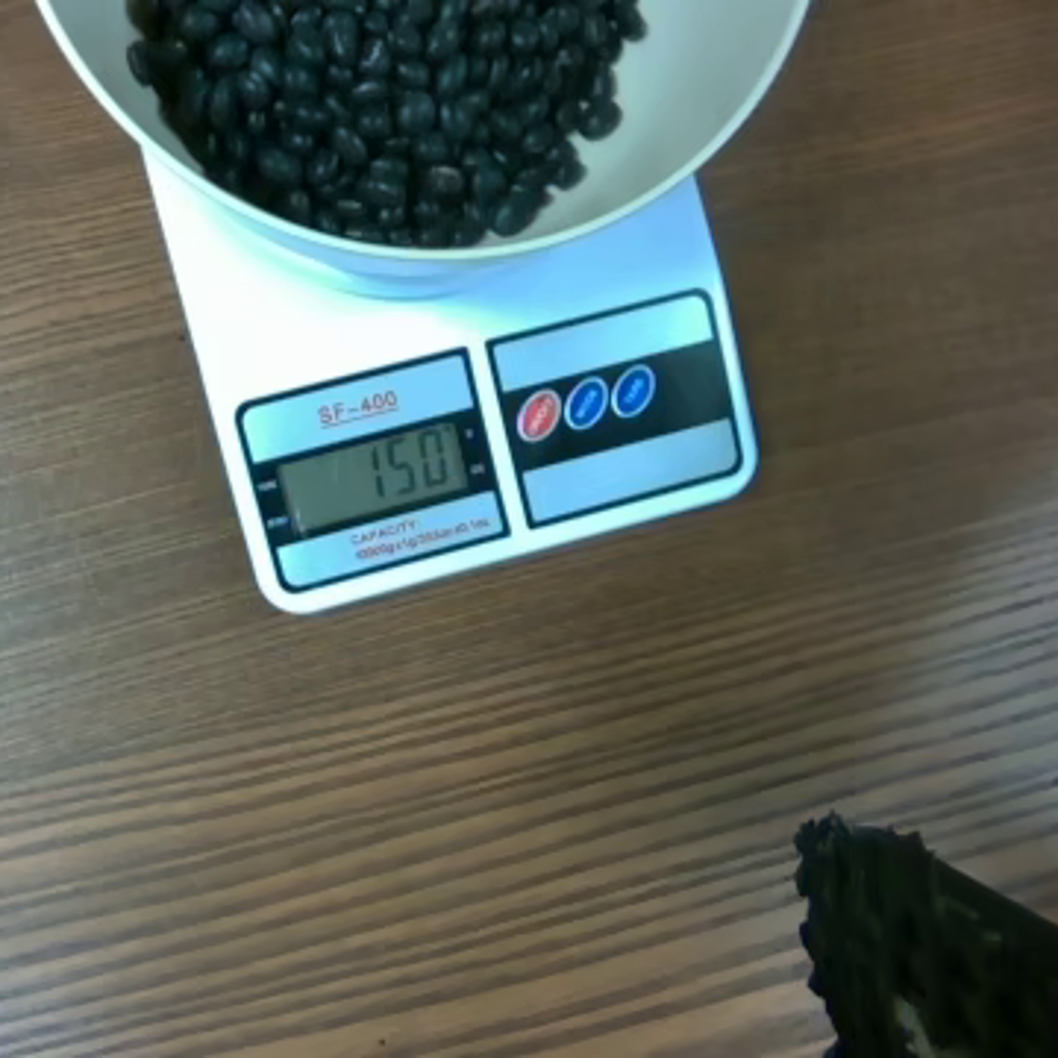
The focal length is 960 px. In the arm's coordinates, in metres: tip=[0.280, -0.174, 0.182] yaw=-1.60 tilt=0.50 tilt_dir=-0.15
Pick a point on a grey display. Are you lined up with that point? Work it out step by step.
Grey display: pixel (380, 465)
Spot straight below the gripper: (343, 668)
Offset right in the image ≈ 0.009 m
Offset up in the image ≈ 0.059 m
Image right, in the arm's axes = (cos(yaw), sin(yaw)) = (cos(-1.60), sin(-1.60)) = (-0.029, -1.000)
Image up, in the arm's axes = (-sin(yaw), cos(yaw)) = (1.000, -0.029)
Move = offset right × image right + offset up × image up = 0.009 × (-0.029, -1.000) + 0.059 × (1.000, -0.029) = (0.059, -0.011) m
Target = tip + move = (0.280, -0.174) + (0.059, -0.011) = (0.339, -0.185) m
Distance to move = √(0.059² + (-0.011)²) = 0.060 m
Lined up (within 0.02 m)? 0.060 ≥ 0.02, so no
